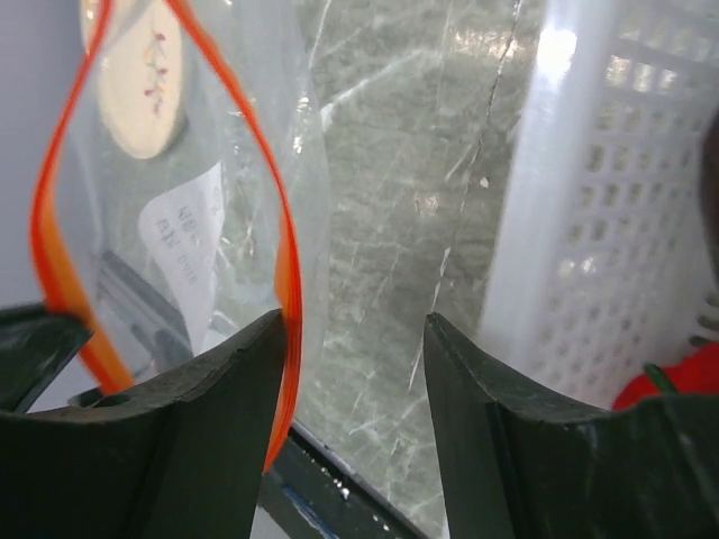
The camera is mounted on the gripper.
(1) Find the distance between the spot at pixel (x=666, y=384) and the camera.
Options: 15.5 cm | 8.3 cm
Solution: 15.5 cm
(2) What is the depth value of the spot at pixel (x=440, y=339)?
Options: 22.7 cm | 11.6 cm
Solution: 11.6 cm
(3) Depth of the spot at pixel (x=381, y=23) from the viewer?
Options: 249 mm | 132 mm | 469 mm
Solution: 249 mm
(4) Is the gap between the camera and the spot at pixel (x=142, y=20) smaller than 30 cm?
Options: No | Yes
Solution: No
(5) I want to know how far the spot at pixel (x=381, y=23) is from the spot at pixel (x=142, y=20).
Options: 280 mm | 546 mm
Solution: 280 mm
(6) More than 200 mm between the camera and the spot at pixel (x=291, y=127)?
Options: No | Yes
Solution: Yes
